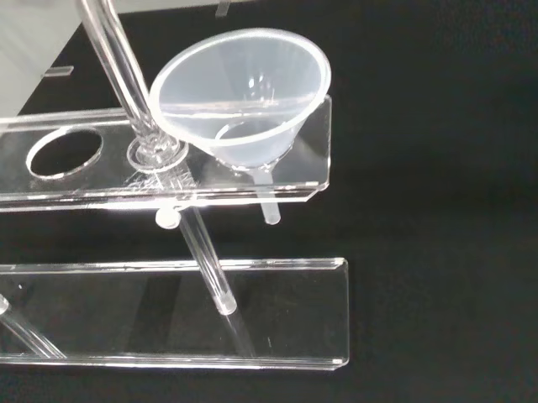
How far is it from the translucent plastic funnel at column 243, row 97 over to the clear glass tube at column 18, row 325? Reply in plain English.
That's roughly 30.9 centimetres.
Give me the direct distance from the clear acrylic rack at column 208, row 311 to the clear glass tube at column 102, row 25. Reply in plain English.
Looks like 25.9 centimetres.
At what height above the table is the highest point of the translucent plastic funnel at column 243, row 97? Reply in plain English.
Its top is 22.9 centimetres up.
